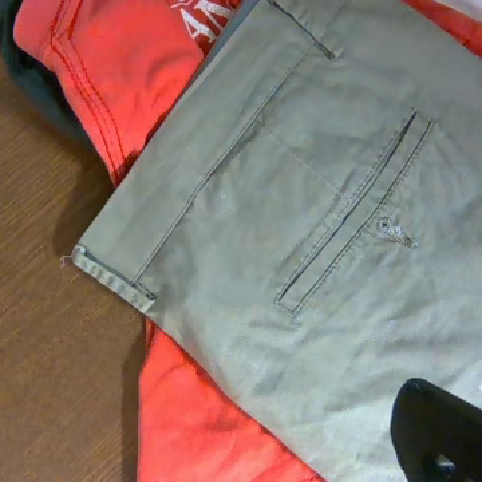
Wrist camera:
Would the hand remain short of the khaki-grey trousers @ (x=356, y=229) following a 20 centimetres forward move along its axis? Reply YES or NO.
NO

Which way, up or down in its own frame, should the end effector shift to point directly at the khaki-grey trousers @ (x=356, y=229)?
down

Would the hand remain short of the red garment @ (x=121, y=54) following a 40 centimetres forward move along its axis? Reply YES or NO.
NO

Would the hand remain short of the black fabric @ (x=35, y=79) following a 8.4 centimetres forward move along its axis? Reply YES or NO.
YES

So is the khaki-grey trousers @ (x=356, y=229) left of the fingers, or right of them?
right

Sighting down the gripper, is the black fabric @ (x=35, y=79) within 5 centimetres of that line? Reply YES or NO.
NO

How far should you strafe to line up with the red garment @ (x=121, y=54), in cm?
3.5 centimetres to the left

